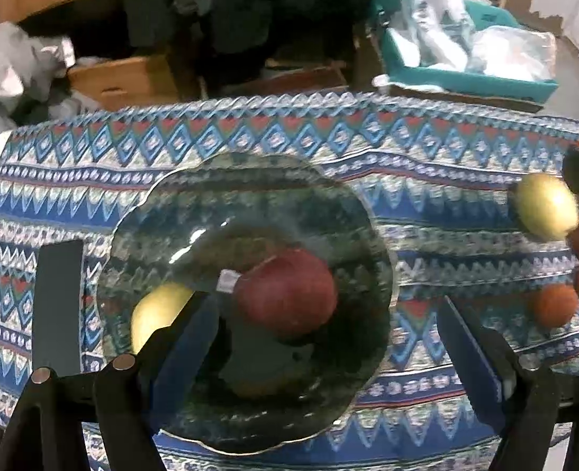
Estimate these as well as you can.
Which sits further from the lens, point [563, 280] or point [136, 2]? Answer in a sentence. The more distant is point [136, 2].
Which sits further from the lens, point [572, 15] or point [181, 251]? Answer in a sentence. The more distant is point [572, 15].
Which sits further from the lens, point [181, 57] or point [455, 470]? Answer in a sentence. The more distant is point [181, 57].
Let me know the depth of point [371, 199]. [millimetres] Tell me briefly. Around 285 mm.
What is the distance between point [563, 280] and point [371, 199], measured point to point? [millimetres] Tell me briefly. Roughly 252 mm.
